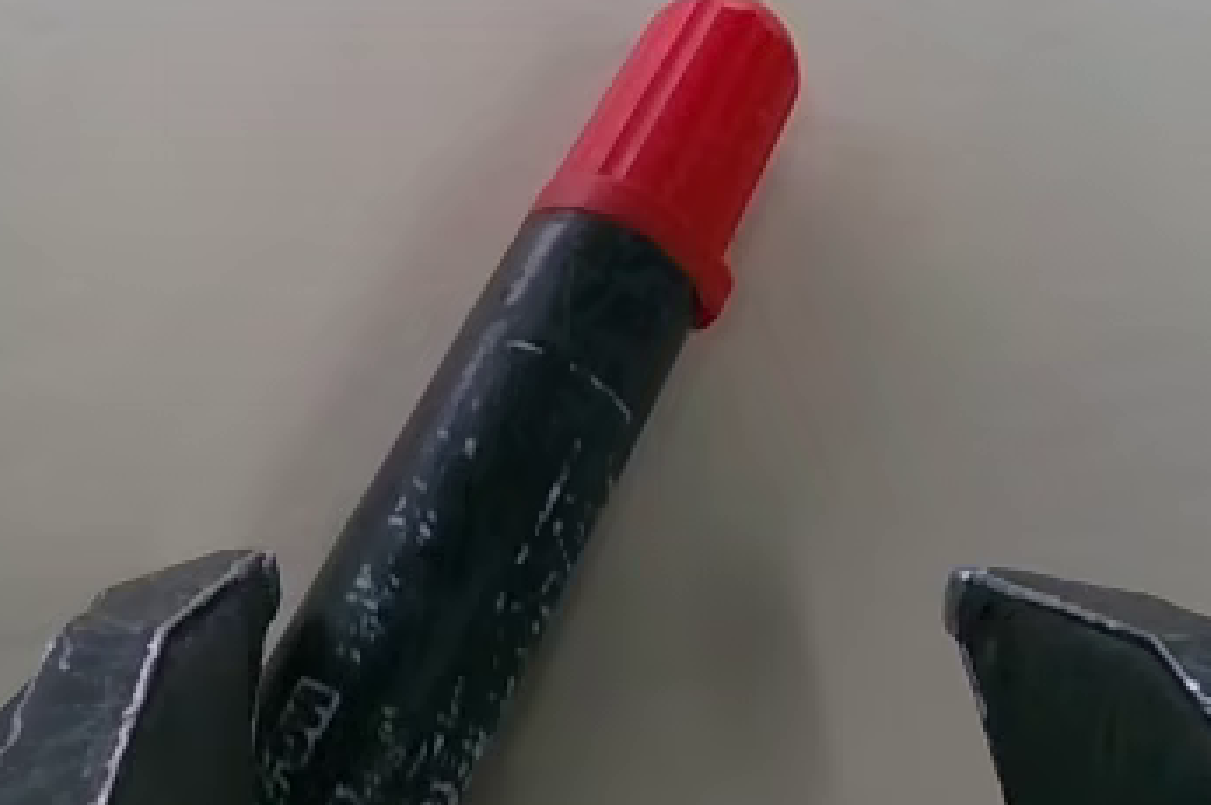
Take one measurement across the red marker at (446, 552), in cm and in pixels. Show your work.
True size ≈ 1.7 cm
Endpoints: (357, 507), (553, 608)
Size in pixels = √((553 − 357)² + (608 − 507)²) = 220 px
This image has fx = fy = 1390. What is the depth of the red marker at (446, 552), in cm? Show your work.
Distance from the camera = focal length × true size / size in pixels = 1390 × 1.7 / 220 = 10.7 cm
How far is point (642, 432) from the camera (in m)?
0.126
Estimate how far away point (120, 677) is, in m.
0.074
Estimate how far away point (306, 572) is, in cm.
12.0
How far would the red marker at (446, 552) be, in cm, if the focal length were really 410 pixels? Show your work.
Distance from the camera = focal length × true size / size in pixels = 410 × 1.7 / 220 = 3.2 cm
